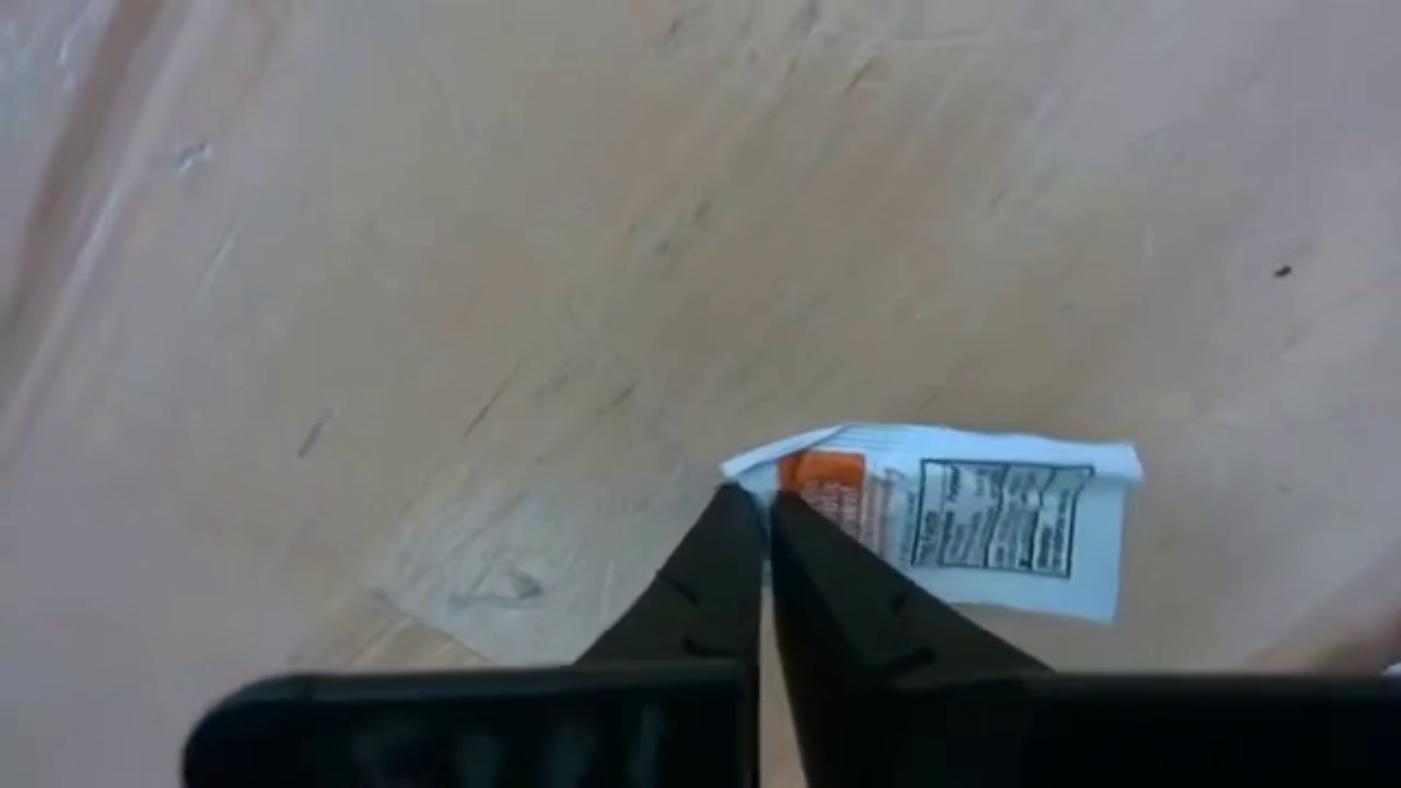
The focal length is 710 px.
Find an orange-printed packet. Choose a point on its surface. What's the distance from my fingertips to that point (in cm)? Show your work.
Where the fingertips would meet: pixel (772, 525), depth ≈ 11.0 cm
Orange-printed packet: pixel (986, 513), depth ≈ 10.0 cm
Forward = object depth − fingertip depth = 10.0 − 11.0 = -1.0 cm
Right of the fingertips ≈ 2.9 cm
Down from the fingertips ≈ -0.3 cm
Distance = √(forward² + right² + down²) = √((-1.0)² + 2.9² + (-0.3)²) = 3.1 cm
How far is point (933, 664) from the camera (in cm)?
6.0
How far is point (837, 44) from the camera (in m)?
0.079
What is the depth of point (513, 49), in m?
0.078
